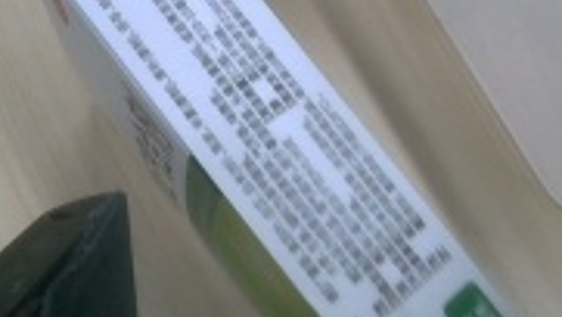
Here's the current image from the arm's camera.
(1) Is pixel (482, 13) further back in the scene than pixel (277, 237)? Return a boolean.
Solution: True
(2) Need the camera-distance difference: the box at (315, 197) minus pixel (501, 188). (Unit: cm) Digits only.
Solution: -10.7
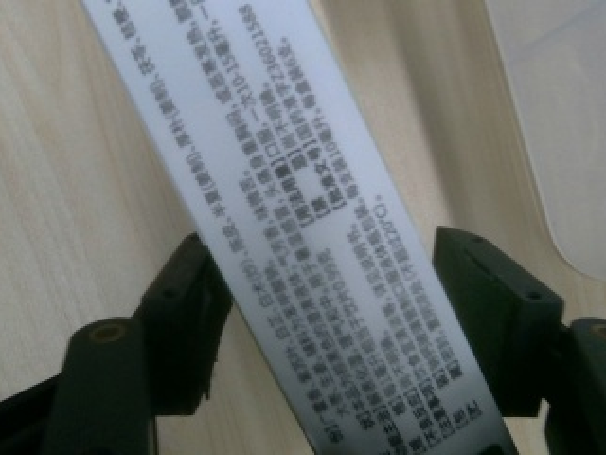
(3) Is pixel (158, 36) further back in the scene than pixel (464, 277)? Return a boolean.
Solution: False
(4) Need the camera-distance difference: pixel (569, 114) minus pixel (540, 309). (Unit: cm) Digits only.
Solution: 7.2
